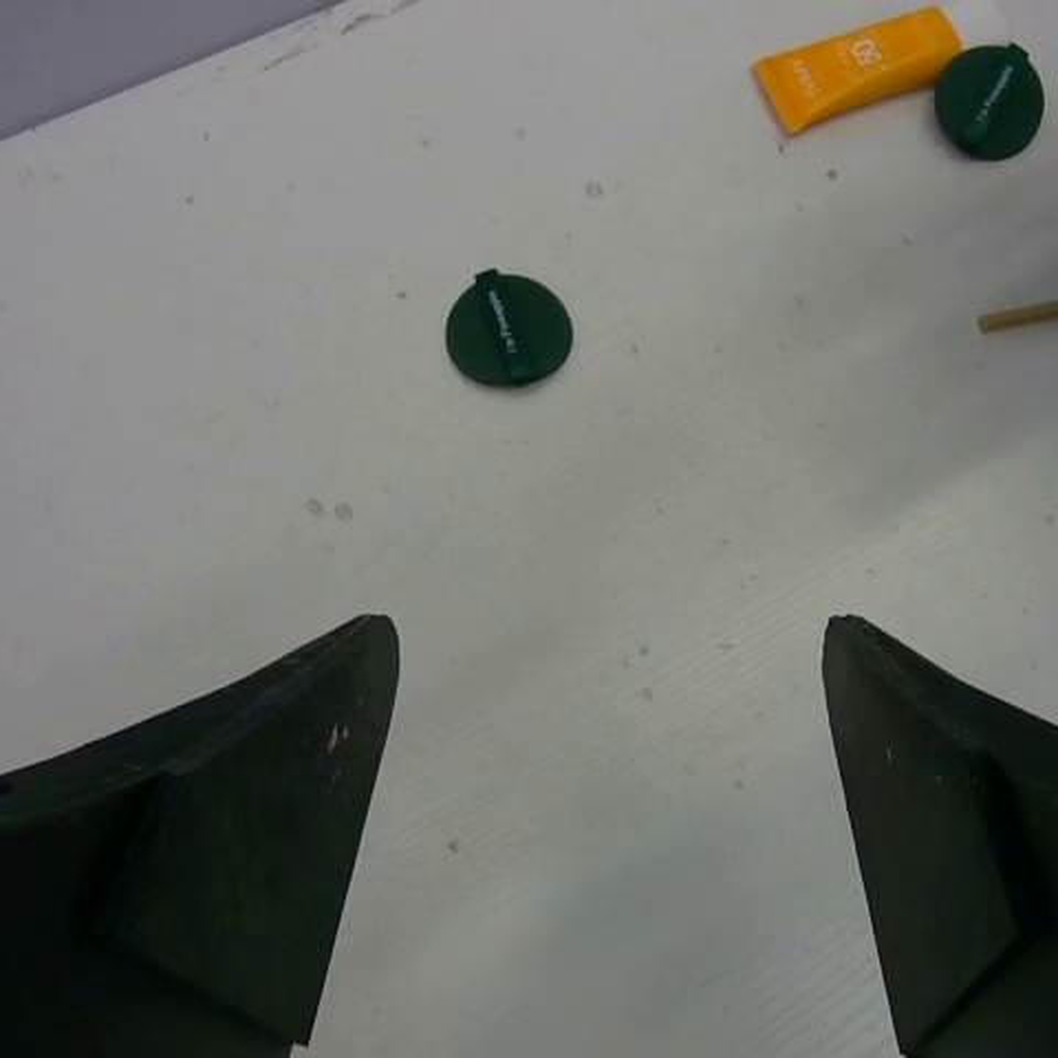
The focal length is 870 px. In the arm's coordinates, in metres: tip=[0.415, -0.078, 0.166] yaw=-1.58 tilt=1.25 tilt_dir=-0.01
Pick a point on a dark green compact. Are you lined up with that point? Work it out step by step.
Dark green compact: pixel (990, 100)
Going straight down, the gripper lands at: (619, 755)
Gap right in the picture ~ 0.166 m
Gap up in the picture ~ 0.285 m
Picture right, in the arm's axes = (cos(yaw), sin(yaw)) = (cos(-1.58), sin(-1.58)) = (-0.009, -1.000)
Picture up, in the arm's axes = (-sin(yaw), cos(yaw)) = (1.000, -0.009)
Move = gap right * picture right + gap up * picture up = 0.166 * (-0.009, -1.000) + 0.285 * (1.000, -0.009) = (0.284, -0.169) m
New position = tip + move = (0.415, -0.078) + (0.284, -0.169) = (0.699, -0.247) m
Distance to move = sqrt(0.284**2 + (-0.169)**2) = 0.330 m
Lined up (within 0.02 m)? 0.330 >= 0.02, so no
